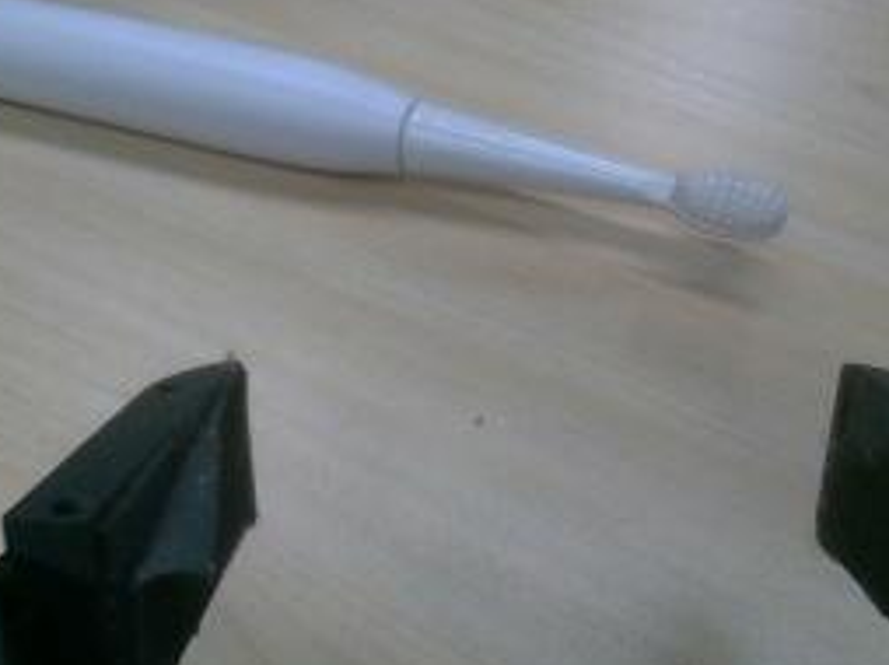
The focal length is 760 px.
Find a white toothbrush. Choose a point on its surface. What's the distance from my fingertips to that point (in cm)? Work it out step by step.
Where the fingertips would meet: pixel (524, 393), depth ≈ 11.2 cm
White toothbrush: pixel (225, 96), depth ≈ 17.1 cm
Forward = object depth - fingertip depth = 17.1 - 11.2 = 5.9 cm
Right of the fingertips ≈ -6.2 cm
Down from the fingertips ≈ -6.3 cm
Total distance = √(forward² + right² + down²) = √(5.9² + (-6.2)² + (-6.3)²) = 10.6 cm
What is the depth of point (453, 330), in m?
0.158
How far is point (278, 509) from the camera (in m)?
0.137
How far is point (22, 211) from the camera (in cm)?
17.6
